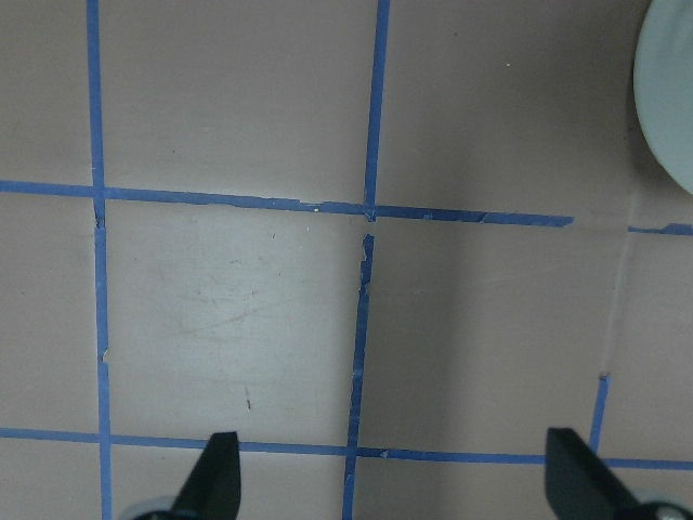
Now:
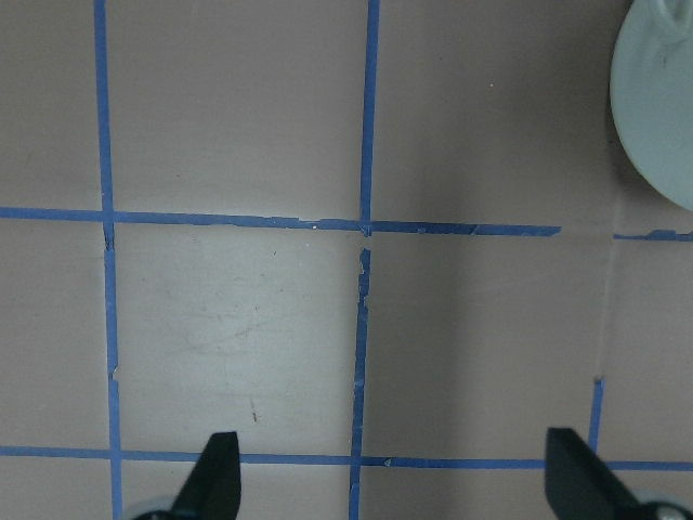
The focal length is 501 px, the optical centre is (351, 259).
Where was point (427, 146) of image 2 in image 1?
[437, 128]
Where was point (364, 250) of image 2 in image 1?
[367, 236]
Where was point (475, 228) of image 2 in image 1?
[484, 216]
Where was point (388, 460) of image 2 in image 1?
[385, 452]
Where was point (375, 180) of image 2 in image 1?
[381, 162]
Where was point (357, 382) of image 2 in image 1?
[356, 372]
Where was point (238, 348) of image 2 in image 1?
[233, 333]
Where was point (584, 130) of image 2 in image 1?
[603, 116]
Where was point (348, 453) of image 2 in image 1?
[344, 443]
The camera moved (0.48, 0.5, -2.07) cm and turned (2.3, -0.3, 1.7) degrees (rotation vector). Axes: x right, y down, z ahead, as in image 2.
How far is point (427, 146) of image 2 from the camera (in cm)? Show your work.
Same point in image 1: (437, 128)
Lens distortion: small
With the camera's turn undone = (437, 128) rotated by (-2.3, 0.3, -1.7) degrees = (435, 147)
Shift in x = 435 - 427 = 8 px, too small to triangulate
Estimated depth ≈ 45.8 cm
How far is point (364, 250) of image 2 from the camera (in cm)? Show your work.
Same point in image 1: (367, 236)
Lens distortion: small
With the camera's turn undone = (367, 236) rotated by (-2.3, 0.3, -1.7) degrees = (369, 256)
Shift in y = 256 - 250 = 6 px, too small to triangulate
Estimated depth ≈ 47.2 cm
